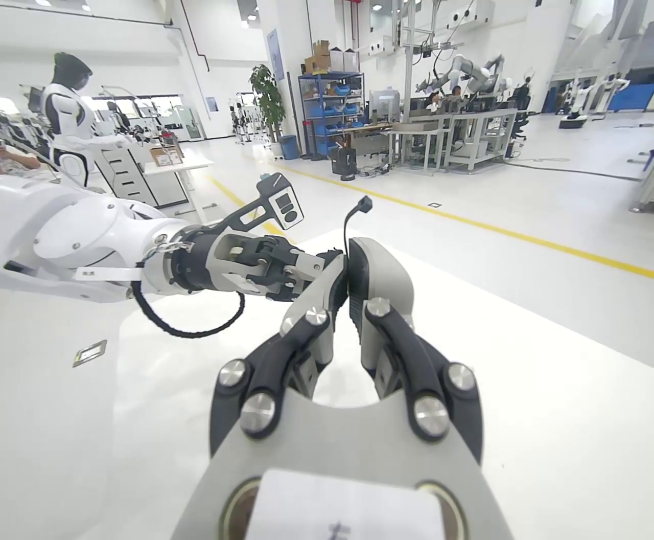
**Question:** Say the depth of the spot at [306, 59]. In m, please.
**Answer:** Looks like 3.959 m.

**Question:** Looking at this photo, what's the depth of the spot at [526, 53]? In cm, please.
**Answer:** It's roughly 437.6 cm from the lens.

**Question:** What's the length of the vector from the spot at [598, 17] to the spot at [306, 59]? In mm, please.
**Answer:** Around 5057 mm.

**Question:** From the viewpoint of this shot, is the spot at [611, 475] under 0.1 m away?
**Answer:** no

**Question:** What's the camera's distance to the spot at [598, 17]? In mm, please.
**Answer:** About 3826 mm.

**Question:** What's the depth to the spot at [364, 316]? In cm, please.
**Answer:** Close to 8.8 cm.

